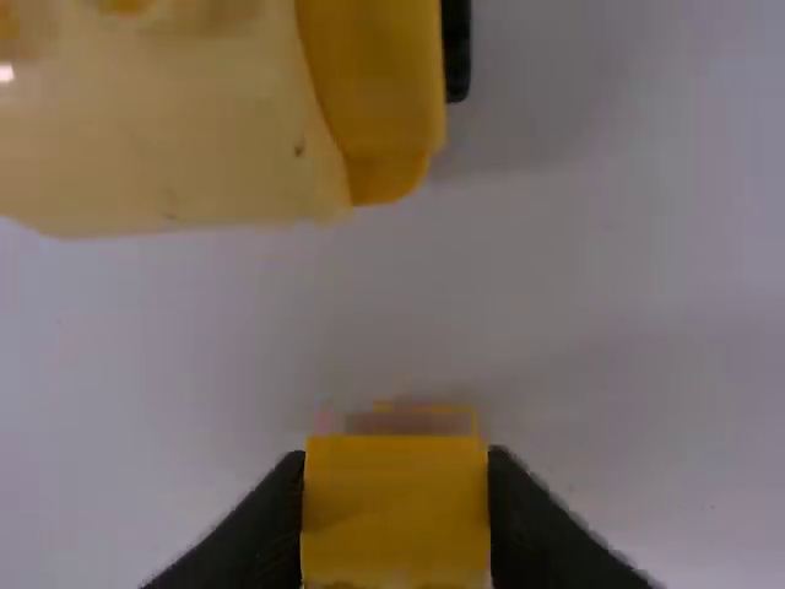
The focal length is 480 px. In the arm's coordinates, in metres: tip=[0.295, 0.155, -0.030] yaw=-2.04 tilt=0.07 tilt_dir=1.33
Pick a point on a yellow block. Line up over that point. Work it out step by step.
Yellow block: at (395, 527)
Going straight down, the gripper lands at: (397, 476)
Offset right in the image ≈ 0.001 m
Offset up in the image ≈ 0.005 m (as if seen from straight overhead; perspective puts the point's pixel below the landing spot)
Image right, in the arm's axes = (cos(yaw), sin(yaw)) = (cos(-2.04), sin(-2.04)) = (-0.452, -0.892)
Image up, in the arm's axes = (-sin(yaw), cos(yaw)) = (0.892, -0.452)
Move = offset right * image right + offset up * image up = 0.001 * (-0.452, -0.892) + 0.005 * (0.892, -0.452) = (0.004, -0.003) m
Goal = tip + move = (0.295, 0.155) + (0.004, -0.003) = (0.299, 0.152) m
Length of the move = sqrt(0.004^2 + (-0.003)^2) = 0.005 m
Lined up already (within 0.02 m)? 0.005 < 0.02, so yes
